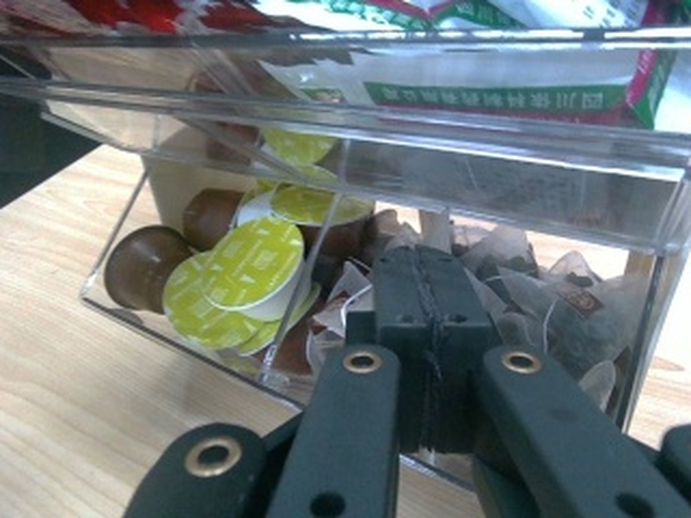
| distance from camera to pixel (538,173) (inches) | 3.9 |
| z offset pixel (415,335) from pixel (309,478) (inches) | 1.1 |
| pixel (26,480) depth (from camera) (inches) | 10.9 |
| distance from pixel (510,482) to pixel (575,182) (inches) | 2.6 |
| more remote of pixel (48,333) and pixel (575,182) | pixel (48,333) |
